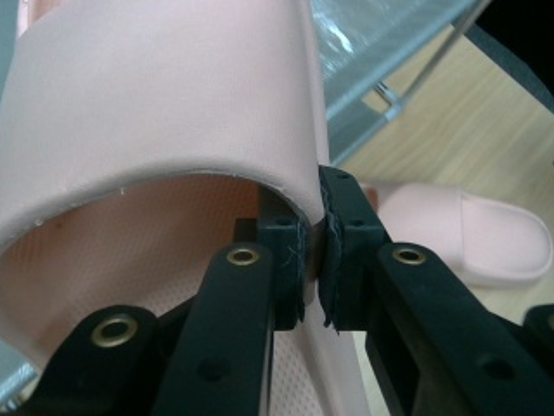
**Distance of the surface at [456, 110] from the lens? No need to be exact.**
45 centimeters.

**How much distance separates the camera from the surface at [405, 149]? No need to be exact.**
43 centimeters.

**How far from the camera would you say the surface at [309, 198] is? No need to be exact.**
9 centimeters.

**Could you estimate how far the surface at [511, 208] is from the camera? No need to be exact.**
39 centimeters.

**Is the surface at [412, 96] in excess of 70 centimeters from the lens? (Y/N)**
N.

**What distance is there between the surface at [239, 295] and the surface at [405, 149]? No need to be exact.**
40 centimeters.

